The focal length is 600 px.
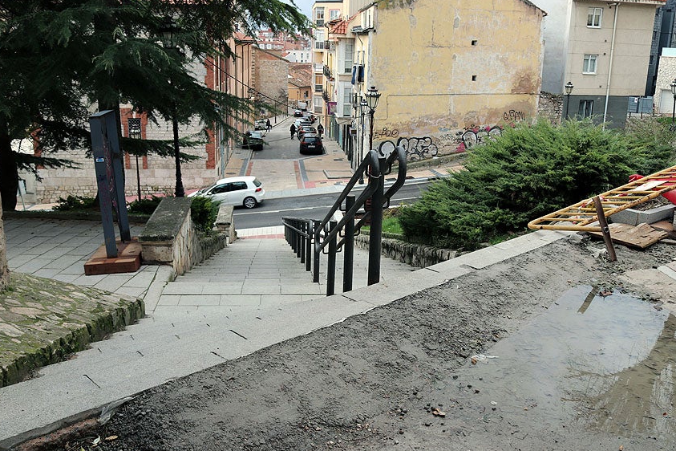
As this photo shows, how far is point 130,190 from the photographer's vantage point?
2935 cm

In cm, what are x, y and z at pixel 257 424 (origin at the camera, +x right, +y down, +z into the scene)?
(-39, 97, 291)

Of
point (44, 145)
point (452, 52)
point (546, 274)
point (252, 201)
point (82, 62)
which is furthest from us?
point (452, 52)

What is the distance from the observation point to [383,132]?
32495mm

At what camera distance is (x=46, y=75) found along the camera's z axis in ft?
32.2

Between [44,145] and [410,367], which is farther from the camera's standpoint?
[44,145]

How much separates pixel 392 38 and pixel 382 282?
1092 inches

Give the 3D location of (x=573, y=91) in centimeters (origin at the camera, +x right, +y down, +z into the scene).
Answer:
(1431, -810, 3633)

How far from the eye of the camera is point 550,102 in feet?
116

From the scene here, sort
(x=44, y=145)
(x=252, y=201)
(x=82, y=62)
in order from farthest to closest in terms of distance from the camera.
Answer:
(x=252, y=201)
(x=44, y=145)
(x=82, y=62)

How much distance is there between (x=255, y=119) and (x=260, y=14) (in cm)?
201

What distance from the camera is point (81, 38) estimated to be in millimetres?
9821

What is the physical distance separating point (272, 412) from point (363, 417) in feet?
1.59

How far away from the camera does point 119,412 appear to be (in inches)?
113

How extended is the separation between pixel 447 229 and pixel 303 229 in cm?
322

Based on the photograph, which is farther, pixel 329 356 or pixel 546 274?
pixel 546 274

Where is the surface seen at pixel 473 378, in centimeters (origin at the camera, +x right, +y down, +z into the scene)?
(82, 93, 363)

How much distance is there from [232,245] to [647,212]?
10.1 metres

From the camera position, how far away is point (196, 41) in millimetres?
10875

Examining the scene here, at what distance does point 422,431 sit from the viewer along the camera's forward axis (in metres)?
3.05

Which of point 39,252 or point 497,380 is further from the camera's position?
point 39,252

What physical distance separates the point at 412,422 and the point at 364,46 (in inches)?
1241

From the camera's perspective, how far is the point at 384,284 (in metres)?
4.85
